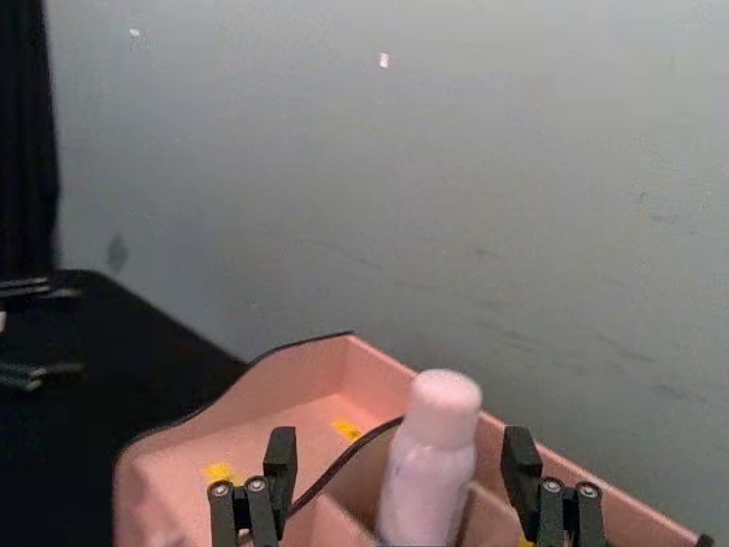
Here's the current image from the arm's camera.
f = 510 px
**How much distance separates the camera from the spot at pixel (387, 308)? Measure in centimeters. Just the number.**
49.1

**How much distance separates the camera from the spot at pixel (536, 212)? Measure in centimeters. Just the number.**
38.3

**How much distance separates the camera from the facial cleanser located at (430, 490)? Measure in centimeters. Just the number.**
24.7

**How much distance separates the camera from the spot at pixel (543, 296)? Measure in centimeters. Just the number.**
39.0

**How much distance separates the camera from the spot at pixel (346, 237)? Measure in centimeters. Just the number.**
51.0

